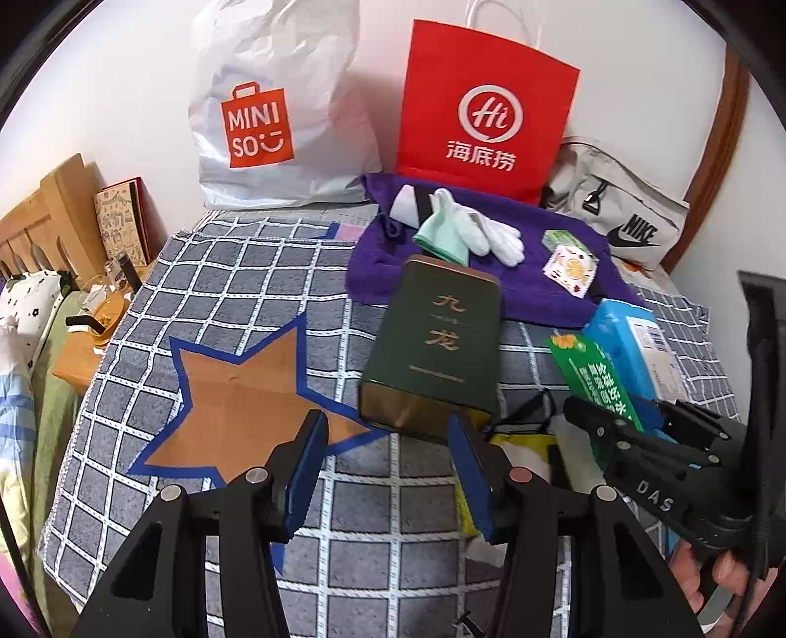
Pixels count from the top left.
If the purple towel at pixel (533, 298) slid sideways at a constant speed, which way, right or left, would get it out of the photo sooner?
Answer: Right.
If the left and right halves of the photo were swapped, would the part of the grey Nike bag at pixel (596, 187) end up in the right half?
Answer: No.
